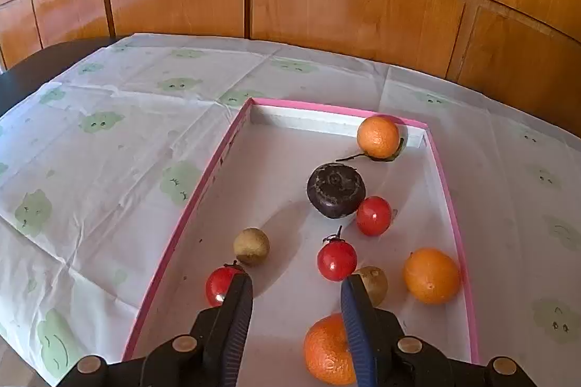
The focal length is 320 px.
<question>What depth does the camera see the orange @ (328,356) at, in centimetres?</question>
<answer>Roughly 14.3 centimeters.</answer>
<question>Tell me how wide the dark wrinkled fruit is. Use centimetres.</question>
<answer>Roughly 4.4 centimeters.</answer>
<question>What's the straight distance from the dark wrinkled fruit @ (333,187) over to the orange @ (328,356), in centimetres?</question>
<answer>Roughly 12.7 centimeters.</answer>
